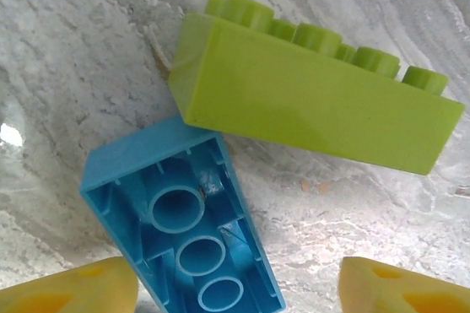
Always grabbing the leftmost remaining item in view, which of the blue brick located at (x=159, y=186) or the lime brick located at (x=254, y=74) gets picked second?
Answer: the lime brick
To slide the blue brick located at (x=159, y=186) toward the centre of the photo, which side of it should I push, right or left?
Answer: left
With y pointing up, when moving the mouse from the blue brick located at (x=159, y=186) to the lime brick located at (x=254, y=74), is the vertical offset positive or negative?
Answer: positive
